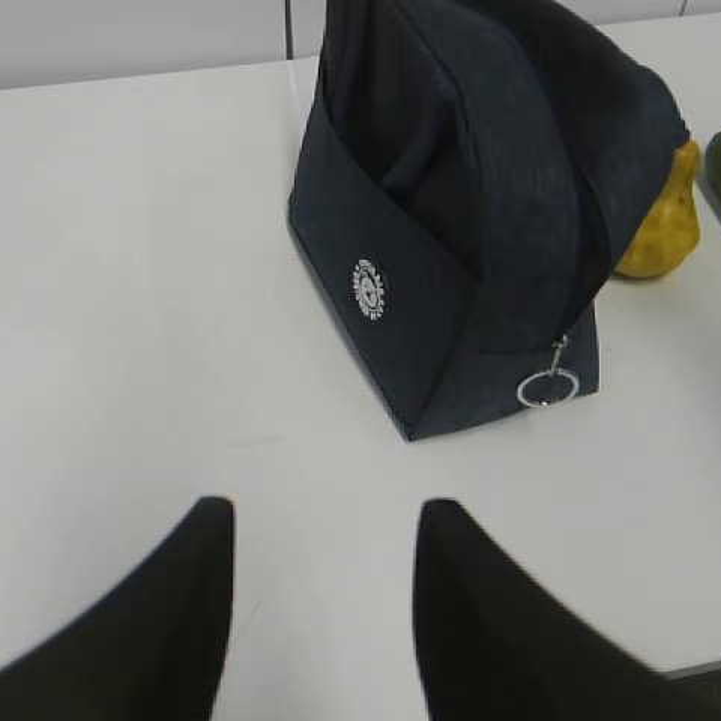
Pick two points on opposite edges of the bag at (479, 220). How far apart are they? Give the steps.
Actual size ~ 23.1 cm
Endpoints: (289, 220), (697, 220)
Size in the image = 697 - 289 = 408 px
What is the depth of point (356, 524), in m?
0.33
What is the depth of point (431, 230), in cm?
30.8
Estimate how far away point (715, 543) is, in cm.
32.6
